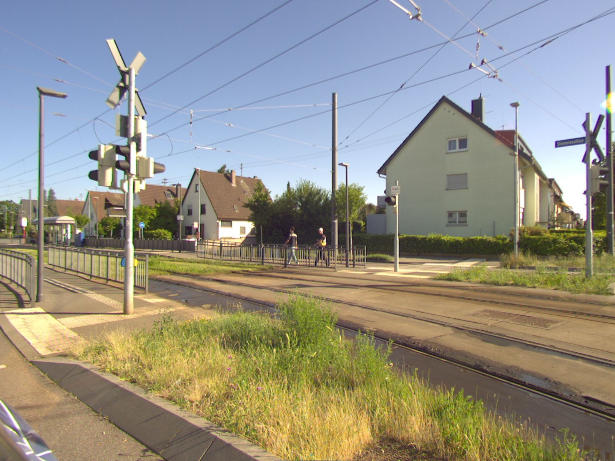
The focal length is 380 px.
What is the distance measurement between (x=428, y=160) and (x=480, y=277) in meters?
19.8

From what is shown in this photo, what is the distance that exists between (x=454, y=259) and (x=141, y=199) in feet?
174

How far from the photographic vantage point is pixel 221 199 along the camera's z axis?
50992mm

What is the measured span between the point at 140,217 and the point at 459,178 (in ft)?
114

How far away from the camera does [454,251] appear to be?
934 inches

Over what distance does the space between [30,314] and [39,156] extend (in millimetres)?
3416

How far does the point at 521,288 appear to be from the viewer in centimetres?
994

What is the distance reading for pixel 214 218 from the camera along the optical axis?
48766 mm

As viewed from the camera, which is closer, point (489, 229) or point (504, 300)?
point (504, 300)

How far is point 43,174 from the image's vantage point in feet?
28.3

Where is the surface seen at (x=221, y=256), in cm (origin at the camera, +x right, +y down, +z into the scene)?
(-440, 126, 1973)

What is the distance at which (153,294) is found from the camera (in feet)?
31.3

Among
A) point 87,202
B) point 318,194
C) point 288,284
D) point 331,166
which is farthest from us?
point 87,202

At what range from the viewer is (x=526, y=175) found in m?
29.8

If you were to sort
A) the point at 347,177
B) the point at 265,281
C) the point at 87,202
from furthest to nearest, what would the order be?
the point at 87,202
the point at 347,177
the point at 265,281

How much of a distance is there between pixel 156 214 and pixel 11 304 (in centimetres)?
4443

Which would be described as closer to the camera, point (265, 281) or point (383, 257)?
point (265, 281)

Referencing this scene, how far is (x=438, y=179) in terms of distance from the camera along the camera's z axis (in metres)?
29.8

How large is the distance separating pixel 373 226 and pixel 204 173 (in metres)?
28.1

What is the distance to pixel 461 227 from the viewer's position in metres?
28.7

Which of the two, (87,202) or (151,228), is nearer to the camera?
(151,228)

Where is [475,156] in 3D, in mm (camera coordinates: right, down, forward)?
(12486, -5303, 28148)

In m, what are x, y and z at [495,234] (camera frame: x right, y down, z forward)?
(13.51, 0.31, 27.23)
